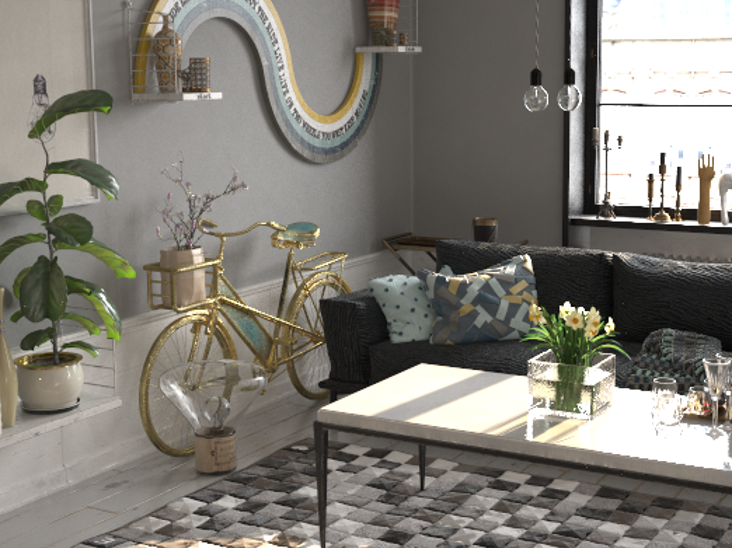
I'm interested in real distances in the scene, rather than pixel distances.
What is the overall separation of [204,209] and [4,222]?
1150mm

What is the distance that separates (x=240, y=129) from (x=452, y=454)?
177cm

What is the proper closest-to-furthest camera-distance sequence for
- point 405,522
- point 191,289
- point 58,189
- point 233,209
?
point 405,522, point 58,189, point 191,289, point 233,209

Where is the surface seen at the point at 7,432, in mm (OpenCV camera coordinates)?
(-1217, 538, 4262)

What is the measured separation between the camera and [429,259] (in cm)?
714

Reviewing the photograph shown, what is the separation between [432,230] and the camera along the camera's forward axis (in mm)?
7102

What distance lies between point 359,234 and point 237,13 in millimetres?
1574

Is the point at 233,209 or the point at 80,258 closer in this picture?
the point at 80,258

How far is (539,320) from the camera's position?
12.9 feet

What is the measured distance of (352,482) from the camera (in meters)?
4.81

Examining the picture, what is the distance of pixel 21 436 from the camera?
4.27 m

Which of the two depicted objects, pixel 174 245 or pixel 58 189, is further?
pixel 174 245

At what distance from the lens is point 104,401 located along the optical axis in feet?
15.2

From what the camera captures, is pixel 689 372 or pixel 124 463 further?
pixel 124 463

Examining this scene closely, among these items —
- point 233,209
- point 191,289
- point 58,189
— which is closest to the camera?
point 58,189

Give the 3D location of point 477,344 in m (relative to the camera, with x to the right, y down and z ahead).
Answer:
(0.49, 0.30, 5.40)

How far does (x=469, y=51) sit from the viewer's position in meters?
6.82

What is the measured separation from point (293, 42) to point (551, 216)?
5.68ft

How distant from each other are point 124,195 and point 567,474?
211cm

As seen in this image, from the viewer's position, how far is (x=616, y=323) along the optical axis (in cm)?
544

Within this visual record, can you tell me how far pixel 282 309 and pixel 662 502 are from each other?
2.01 m

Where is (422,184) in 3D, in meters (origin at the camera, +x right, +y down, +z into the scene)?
(0.33, -0.51, 7.09)

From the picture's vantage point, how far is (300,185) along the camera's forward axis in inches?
242
